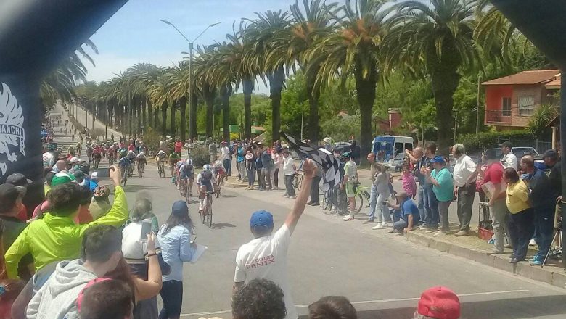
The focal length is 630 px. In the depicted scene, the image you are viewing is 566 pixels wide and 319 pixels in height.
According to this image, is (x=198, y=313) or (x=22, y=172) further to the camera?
(x=22, y=172)

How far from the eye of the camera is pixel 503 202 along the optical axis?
9.87 m

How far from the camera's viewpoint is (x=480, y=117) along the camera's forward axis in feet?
165

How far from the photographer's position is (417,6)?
2194 cm

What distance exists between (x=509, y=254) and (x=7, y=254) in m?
7.62

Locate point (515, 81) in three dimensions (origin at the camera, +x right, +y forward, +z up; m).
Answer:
(16.07, 43.69, 5.39)

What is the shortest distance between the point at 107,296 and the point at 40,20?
6.43 metres

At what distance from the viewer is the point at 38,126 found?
9.24 meters

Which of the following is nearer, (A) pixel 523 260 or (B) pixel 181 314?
(B) pixel 181 314

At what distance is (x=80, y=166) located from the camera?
34.6 ft

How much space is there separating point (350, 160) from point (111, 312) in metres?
13.3

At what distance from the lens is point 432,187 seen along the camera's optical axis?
1181 centimetres

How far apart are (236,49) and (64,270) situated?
32017 mm

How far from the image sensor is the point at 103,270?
133 inches

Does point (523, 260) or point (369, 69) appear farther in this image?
point (369, 69)

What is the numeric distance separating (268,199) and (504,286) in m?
11.5

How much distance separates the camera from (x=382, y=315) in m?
7.34

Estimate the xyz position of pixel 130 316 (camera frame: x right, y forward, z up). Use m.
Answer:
(-0.69, 2.86, -0.71)

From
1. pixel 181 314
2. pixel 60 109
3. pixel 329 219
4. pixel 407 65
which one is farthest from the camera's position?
pixel 60 109

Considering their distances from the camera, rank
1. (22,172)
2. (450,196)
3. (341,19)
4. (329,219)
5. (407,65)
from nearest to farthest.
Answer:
1. (22,172)
2. (450,196)
3. (329,219)
4. (407,65)
5. (341,19)

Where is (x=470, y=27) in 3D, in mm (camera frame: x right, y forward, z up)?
(5789, 19516, 4064)

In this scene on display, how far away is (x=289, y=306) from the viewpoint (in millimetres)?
4363

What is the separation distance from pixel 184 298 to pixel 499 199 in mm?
5093
